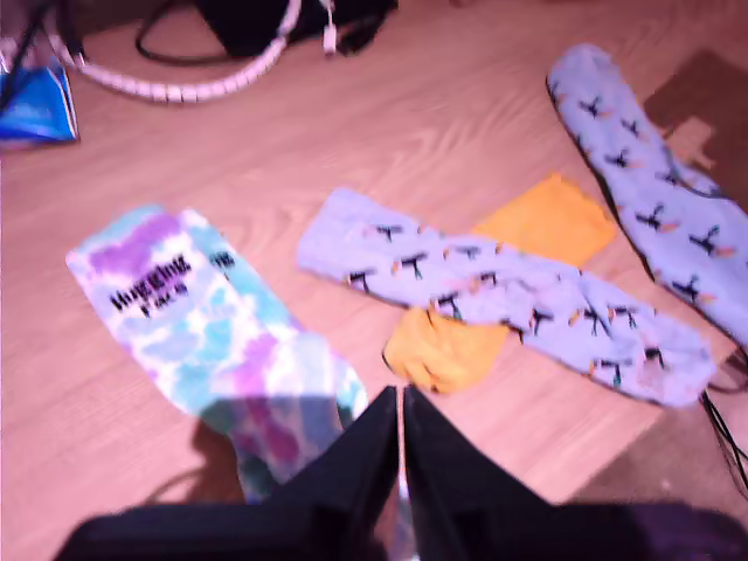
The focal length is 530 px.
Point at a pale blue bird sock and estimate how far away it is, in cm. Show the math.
Location: (504, 291)
Endpoints: (314, 220), (713, 374)
Span in pixels = sqrt((713 - 314)^2 + (374 - 220)^2) = 428 px
Real span ≈ 29.8 cm
Depth = focal length * real span / span in pixels = 530 * 29.8 / 428 = 36.9 cm
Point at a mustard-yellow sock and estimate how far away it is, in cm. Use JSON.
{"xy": [451, 348], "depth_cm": 35.0}
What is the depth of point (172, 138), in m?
0.434
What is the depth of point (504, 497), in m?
0.080
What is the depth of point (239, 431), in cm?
30.7
